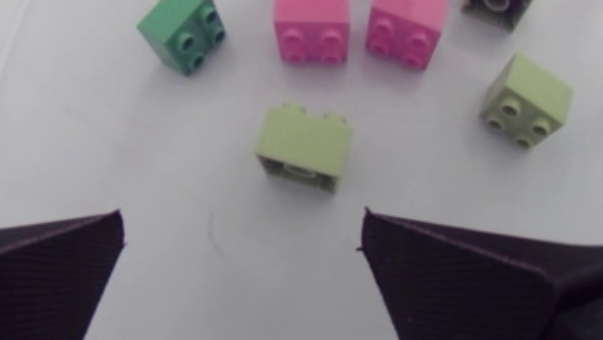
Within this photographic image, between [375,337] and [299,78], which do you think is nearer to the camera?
[375,337]

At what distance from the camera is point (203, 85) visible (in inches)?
6.98

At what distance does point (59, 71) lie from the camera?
18.4 centimetres

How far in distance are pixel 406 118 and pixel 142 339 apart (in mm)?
151

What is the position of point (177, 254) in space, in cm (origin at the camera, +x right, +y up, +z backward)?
(-5.2, -3.7, -15.8)

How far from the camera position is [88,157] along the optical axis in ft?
0.560

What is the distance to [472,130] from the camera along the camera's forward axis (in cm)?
16.6

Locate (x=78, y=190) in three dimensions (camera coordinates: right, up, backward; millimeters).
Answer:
(-106, -13, -167)

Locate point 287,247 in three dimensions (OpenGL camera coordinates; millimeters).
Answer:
(-5, -32, -158)

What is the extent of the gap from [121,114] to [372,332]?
0.151 meters

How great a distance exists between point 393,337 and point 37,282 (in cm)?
13.2

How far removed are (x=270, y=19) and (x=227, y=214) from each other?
0.321ft

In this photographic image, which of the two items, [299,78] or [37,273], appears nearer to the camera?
[37,273]

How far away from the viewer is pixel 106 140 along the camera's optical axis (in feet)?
0.565

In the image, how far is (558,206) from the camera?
15.5 cm

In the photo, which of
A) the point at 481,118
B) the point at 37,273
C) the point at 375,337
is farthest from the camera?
the point at 481,118

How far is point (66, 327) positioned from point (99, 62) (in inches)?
6.22

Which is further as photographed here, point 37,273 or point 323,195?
point 323,195

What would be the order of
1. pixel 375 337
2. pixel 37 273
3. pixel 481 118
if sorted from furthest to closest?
pixel 481 118 > pixel 375 337 > pixel 37 273

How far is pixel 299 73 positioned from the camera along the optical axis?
176mm

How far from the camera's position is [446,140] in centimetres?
16.6

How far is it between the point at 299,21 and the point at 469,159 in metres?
0.094

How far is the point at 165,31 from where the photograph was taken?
0.150 metres
